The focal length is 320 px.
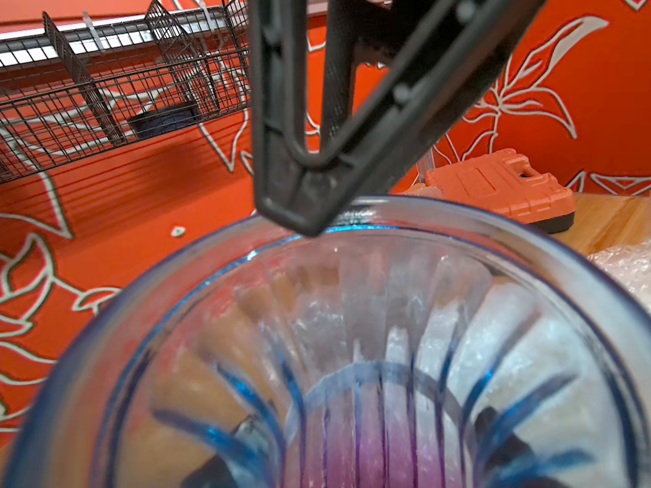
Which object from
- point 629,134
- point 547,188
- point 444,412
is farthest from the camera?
point 629,134

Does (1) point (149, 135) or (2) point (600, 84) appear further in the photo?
(2) point (600, 84)

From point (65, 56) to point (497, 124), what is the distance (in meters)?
0.690

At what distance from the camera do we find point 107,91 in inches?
19.59

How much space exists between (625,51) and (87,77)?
0.748 metres

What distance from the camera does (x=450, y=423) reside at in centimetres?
14.6

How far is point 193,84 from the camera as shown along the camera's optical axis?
0.540 m

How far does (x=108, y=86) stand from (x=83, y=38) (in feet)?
0.182

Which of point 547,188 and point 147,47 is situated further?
point 147,47

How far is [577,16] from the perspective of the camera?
1.497ft

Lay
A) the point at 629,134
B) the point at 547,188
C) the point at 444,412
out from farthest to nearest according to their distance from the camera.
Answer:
the point at 629,134 → the point at 547,188 → the point at 444,412

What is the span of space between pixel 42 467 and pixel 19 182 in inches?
21.35

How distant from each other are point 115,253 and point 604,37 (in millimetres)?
801

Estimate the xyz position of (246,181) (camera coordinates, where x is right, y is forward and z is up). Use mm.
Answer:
(-137, 623, 106)

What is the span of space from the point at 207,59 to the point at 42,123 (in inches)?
8.62

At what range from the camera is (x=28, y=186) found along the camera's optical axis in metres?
0.481

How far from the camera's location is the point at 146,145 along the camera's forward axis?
1.761ft

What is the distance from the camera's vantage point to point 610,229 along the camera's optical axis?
374mm

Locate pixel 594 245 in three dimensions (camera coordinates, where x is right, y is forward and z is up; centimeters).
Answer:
(33.9, 36.0, -0.2)

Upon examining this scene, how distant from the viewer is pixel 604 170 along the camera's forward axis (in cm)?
50.1

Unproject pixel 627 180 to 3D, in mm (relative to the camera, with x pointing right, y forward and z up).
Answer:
(512, 476, 101)

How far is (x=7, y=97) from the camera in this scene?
450 millimetres
